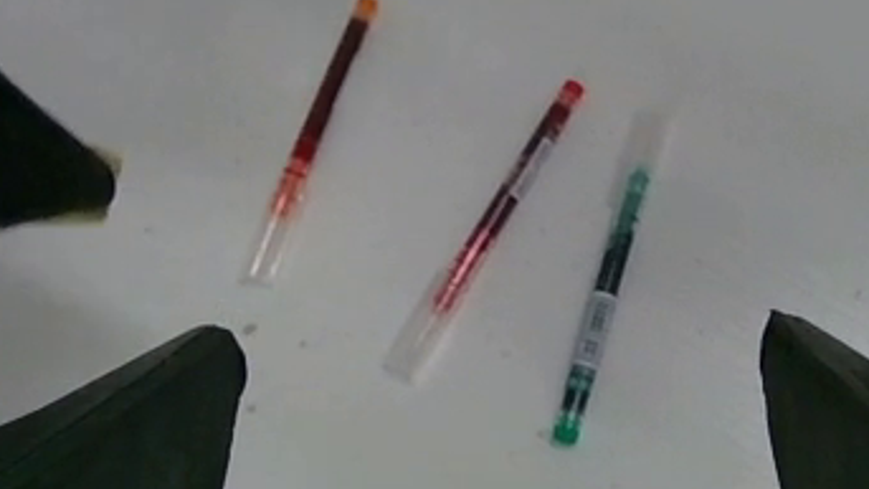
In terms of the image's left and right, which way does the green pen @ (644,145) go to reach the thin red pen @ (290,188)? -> left
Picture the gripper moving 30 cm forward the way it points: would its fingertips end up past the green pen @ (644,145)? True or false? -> True.
